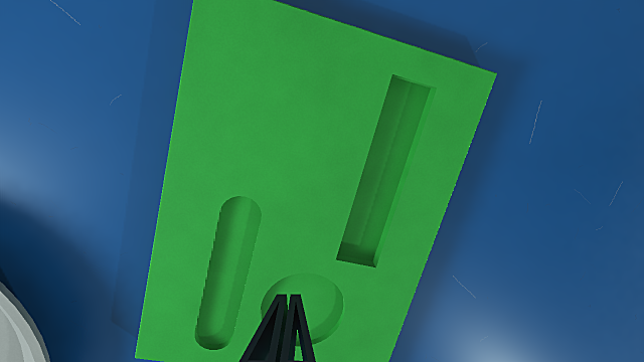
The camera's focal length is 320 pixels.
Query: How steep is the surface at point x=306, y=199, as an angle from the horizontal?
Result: 0 degrees
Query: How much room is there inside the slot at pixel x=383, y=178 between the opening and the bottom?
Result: 0.7 cm
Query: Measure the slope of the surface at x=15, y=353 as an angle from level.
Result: 0 degrees
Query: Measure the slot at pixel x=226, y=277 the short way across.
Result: 2.0 cm
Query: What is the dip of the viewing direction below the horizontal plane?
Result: 74 degrees
